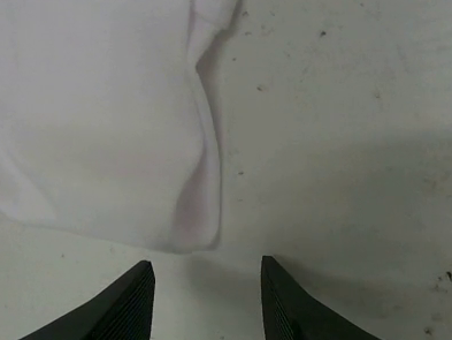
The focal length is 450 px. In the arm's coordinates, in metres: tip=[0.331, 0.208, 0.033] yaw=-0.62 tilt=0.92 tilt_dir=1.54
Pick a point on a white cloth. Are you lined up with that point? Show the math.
White cloth: at (27, 87)
Where the gripper would land if it went straight down: (227, 260)
Offset right in the picture ~ -0.106 m
Offset up in the picture ~ 0.067 m
Picture right, in the arm's axes = (cos(yaw), sin(yaw)) = (cos(-0.62), sin(-0.62)) = (0.814, -0.581)
Picture up, in the arm's axes = (-sin(yaw), cos(yaw)) = (0.581, 0.814)
Move = offset right * picture right + offset up * picture up = -0.106 * (0.814, -0.581) + 0.067 * (0.581, 0.814) = (-0.047, 0.116) m
Target = tip + move = (0.331, 0.208) + (-0.047, 0.116) = (0.284, 0.324) m
Length of the move = sqrt((-0.047)**2 + 0.116**2) = 0.125 m
Lined up (within 0.02 m)? 0.125 >= 0.02, so no
